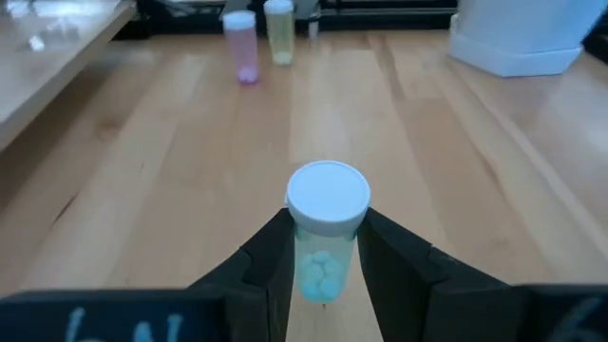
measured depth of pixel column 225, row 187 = 21.1 centimeters
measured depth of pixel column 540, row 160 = 22.4 centimeters
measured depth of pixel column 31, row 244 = 18.1 centimeters
